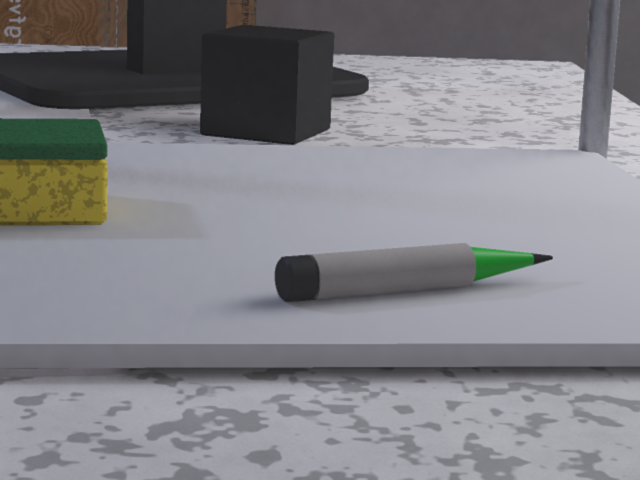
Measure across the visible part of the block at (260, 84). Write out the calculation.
True span ≈ 7.3 cm
Edges: (201, 82), (331, 87)
Apparent span = sqrt((331 - 201)^2 + (87 - 82)^2) = 130 px
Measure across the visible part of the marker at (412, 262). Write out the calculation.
True span ≈ 1.4 cm
Edges: (411, 247), (415, 290)
Apparent span = sqrt((415 - 411)^2 + (290 - 247)^2) = 43 px
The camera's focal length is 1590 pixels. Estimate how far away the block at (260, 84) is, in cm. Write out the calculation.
Depth = focal length * true span / apparent span = 1590 * 7.3 / 130 = 89.3 cm
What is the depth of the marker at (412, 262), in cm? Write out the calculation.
Depth = focal length * true span / apparent span = 1590 * 1.4 / 43 = 51.8 cm
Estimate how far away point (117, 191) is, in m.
0.646
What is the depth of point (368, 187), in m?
0.673
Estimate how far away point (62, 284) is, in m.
0.508
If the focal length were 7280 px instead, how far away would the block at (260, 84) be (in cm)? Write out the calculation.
Depth = focal length * true span / apparent span = 7280 * 7.3 / 130 = 408.8 cm
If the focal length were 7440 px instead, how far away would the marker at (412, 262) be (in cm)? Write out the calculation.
Depth = focal length * true span / apparent span = 7440 * 1.4 / 43 = 242.2 cm
